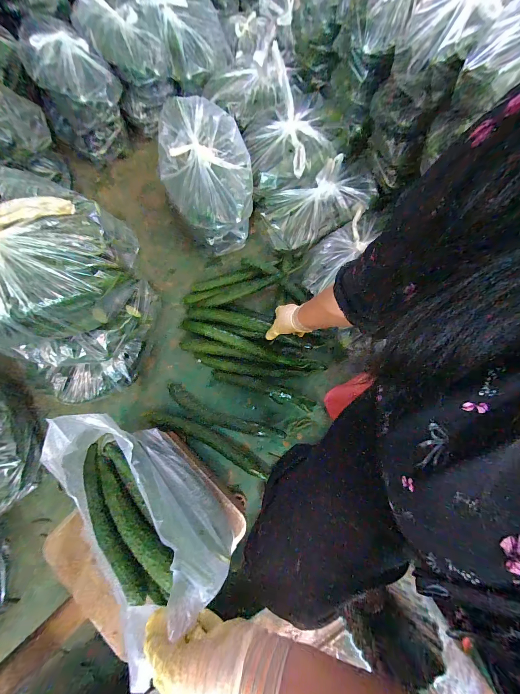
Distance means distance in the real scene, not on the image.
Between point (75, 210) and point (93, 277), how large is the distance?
108mm

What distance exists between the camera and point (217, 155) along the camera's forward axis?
0.66 m

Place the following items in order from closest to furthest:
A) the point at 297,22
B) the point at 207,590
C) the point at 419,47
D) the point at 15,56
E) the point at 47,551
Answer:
1. the point at 207,590
2. the point at 47,551
3. the point at 419,47
4. the point at 15,56
5. the point at 297,22

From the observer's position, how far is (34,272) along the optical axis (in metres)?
0.40

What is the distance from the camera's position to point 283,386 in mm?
736

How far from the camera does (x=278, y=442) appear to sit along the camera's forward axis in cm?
69.6

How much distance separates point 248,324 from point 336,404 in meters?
0.32

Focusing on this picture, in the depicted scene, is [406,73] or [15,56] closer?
[406,73]

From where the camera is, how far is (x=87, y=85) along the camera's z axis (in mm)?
733

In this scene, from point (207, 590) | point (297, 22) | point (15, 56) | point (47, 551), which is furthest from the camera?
point (297, 22)

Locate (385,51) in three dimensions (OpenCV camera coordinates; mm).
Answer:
(293, -688, 674)

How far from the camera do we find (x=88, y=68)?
72.8 cm

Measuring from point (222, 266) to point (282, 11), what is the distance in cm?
90.2

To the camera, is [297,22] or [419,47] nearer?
[419,47]

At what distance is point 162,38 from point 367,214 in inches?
29.70

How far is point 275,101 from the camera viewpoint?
0.82 m

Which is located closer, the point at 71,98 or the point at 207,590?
the point at 207,590

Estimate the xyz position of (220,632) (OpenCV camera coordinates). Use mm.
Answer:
(-41, 294, 266)

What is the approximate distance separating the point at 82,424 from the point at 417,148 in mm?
984

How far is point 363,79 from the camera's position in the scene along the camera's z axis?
0.75m

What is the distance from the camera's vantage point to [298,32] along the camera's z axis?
85.7 centimetres

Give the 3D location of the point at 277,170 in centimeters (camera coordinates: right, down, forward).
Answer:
(4.6, -48.0, 76.6)

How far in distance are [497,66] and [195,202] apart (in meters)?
0.62
